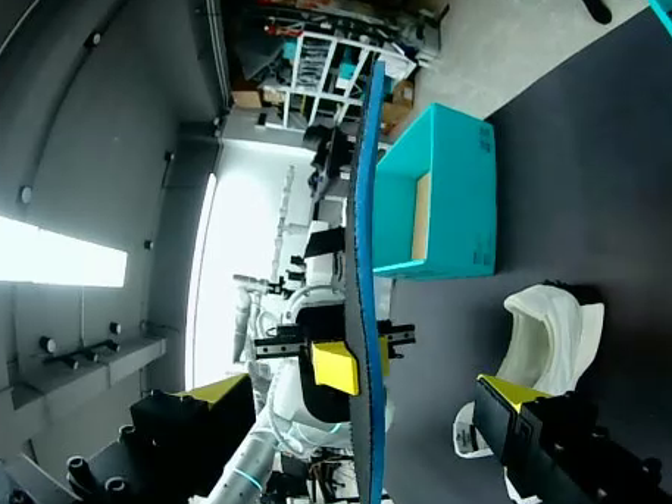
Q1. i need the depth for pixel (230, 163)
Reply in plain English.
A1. The z-distance from the camera to pixel (230, 163) is 485.7 centimetres.

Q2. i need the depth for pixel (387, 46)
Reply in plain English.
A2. The z-distance from the camera to pixel (387, 46) is 276.1 centimetres.

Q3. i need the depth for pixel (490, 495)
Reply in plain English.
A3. The z-distance from the camera to pixel (490, 495) is 34.2 centimetres.

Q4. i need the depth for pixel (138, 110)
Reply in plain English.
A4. The z-distance from the camera to pixel (138, 110) is 313.7 centimetres.

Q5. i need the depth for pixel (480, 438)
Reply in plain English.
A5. The z-distance from the camera to pixel (480, 438) is 25.7 centimetres.

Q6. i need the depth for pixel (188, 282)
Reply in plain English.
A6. The z-distance from the camera to pixel (188, 282) is 457.8 centimetres.

